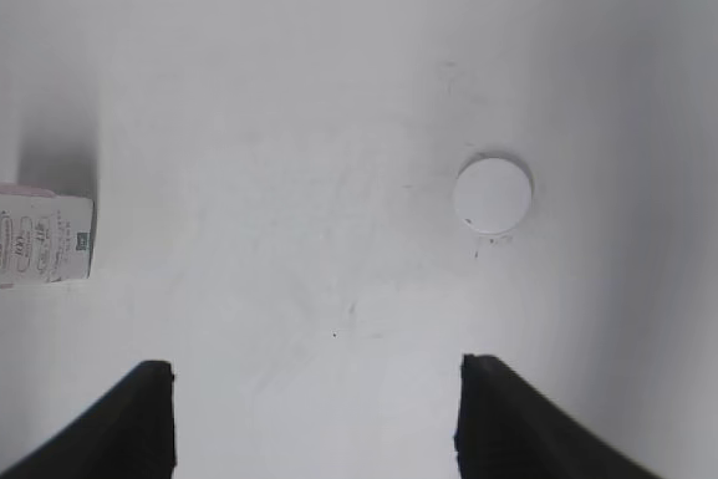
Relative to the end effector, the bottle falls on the left.
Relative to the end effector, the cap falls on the right.
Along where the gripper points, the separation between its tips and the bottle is 8.1in.
